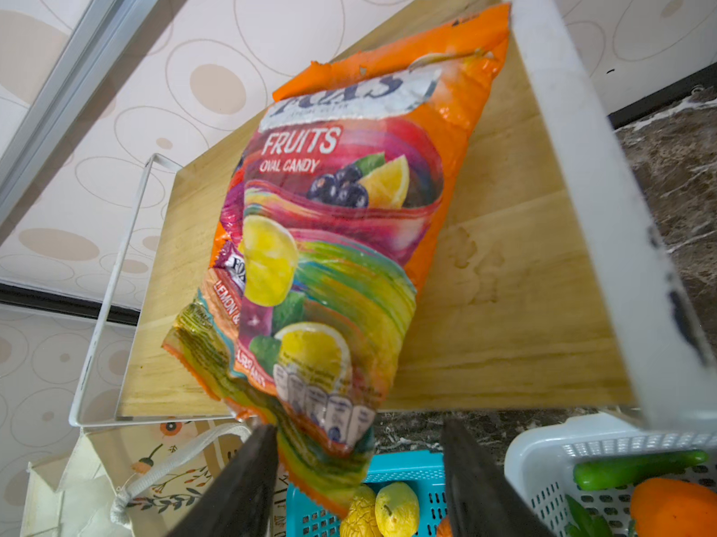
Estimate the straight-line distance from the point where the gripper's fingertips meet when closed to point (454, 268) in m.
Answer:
0.062

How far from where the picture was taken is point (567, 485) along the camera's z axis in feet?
1.012

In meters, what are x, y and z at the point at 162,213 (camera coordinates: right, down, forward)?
(-0.331, -0.087, 0.509)

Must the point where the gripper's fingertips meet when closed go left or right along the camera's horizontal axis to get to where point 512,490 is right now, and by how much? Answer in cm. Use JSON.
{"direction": "right", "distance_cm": 3.4}

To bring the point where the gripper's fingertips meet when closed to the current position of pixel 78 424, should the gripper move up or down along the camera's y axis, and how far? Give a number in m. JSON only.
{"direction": "down", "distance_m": 0.040}

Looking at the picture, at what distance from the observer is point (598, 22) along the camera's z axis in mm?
320

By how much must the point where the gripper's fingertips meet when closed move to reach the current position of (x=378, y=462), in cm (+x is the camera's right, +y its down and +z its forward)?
(2.2, 14.9, 23.4)

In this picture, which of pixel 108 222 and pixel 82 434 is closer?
pixel 82 434

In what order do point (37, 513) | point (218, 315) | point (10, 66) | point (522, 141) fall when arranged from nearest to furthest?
1. point (522, 141)
2. point (218, 315)
3. point (10, 66)
4. point (37, 513)

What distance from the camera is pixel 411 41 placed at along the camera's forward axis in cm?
12.2

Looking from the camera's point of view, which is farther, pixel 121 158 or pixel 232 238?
pixel 121 158

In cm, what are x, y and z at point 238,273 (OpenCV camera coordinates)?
(-6.0, 0.2, 15.1)

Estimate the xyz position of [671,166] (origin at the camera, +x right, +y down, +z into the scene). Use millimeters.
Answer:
(370, -113, 350)

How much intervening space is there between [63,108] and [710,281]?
67.5 cm

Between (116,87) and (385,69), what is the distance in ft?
1.141

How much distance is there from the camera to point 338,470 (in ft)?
0.285

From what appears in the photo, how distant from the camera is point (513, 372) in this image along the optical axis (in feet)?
0.292

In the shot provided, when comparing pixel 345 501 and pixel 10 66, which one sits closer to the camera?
pixel 345 501

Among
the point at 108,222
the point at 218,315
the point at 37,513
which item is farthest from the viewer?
the point at 108,222

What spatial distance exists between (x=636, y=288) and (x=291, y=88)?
6.70 inches

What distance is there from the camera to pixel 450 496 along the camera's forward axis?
0.085 m

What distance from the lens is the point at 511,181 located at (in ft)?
0.346

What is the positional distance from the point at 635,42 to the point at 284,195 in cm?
46.9

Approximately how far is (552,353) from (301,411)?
7.5 cm

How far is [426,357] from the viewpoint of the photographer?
105 mm

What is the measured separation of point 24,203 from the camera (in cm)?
44.5

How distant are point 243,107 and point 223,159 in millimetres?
163
